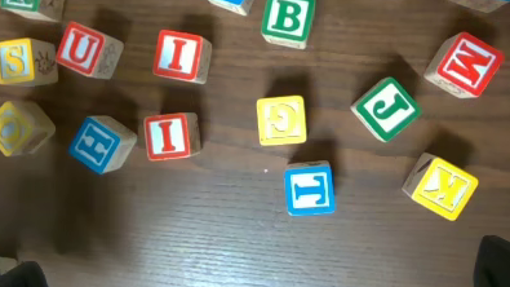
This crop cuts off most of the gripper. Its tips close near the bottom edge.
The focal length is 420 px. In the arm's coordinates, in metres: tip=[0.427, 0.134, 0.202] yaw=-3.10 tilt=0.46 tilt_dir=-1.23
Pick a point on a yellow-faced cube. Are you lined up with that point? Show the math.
Yellow-faced cube: at (282, 113)
Spot straight below the gripper: (289, 187)
Error right in the picture ≈ -0.004 m
Error up in the picture ≈ 0.048 m
Picture right, in the arm's axes = (cos(yaw), sin(yaw)) = (cos(-3.10), sin(-3.10)) = (-0.999, -0.042)
Picture up, in the arm's axes = (-sin(yaw), cos(yaw)) = (0.042, -0.999)
Move = error right × picture right + error up × picture up = -0.004 × (-0.999, -0.042) + 0.048 × (0.042, -0.999) = (0.006, -0.048) m
New position = tip + move = (0.427, 0.134) + (0.006, -0.048) = (0.433, 0.086) m
Distance to move = √(0.006² + (-0.048)²) = 0.048 m
Lined up (within 0.02 m)? 0.048 ≥ 0.02, so no
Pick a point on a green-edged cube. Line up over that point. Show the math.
Green-edged cube: at (387, 109)
Spot straight below the gripper: (289, 187)
Error right in the picture ≈ 0.061 m
Error up in the picture ≈ 0.051 m
Picture right, in the arm's axes = (cos(yaw), sin(yaw)) = (cos(-3.10), sin(-3.10)) = (-0.999, -0.042)
Picture up, in the arm's axes = (-sin(yaw), cos(yaw)) = (0.042, -0.999)
Move = error right × picture right + error up × picture up = 0.061 × (-0.999, -0.042) + 0.051 × (0.042, -0.999) = (-0.059, -0.054) m
New position = tip + move = (0.427, 0.134) + (-0.059, -0.054) = (0.368, 0.080) m
Distance to move = √((-0.059)² + (-0.054)²) = 0.080 m
Lined up before the move (within 0.02 m)? 0.080 ≥ 0.02, so no
